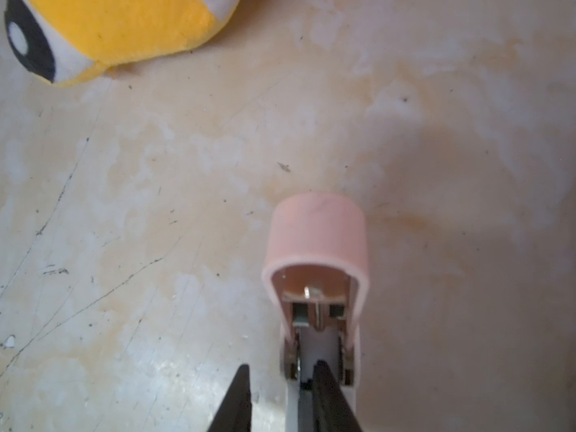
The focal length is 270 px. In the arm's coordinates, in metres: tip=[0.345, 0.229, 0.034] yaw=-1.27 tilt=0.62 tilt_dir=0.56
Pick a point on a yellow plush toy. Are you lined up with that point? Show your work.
Yellow plush toy: pixel (75, 33)
Going straight down, the gripper lands at: (275, 383)
Error right in the picture ≈ -0.069 m
Error up in the picture ≈ 0.117 m
Picture right, in the arm's axes = (cos(yaw), sin(yaw)) = (cos(-1.27), sin(-1.27)) = (0.296, -0.955)
Picture up, in the arm's axes = (-sin(yaw), cos(yaw)) = (0.955, 0.296)
Move = error right * picture right + error up * picture up = -0.069 * (0.296, -0.955) + 0.117 * (0.955, 0.296) = (0.091, 0.101) m
New position = tip + move = (0.345, 0.229) + (0.091, 0.101) = (0.436, 0.330) m
Length of the move = sqrt(0.091^2 + 0.101^2) = 0.136 m
Lined up (within 0.02 m)? 0.136 >= 0.02, so no
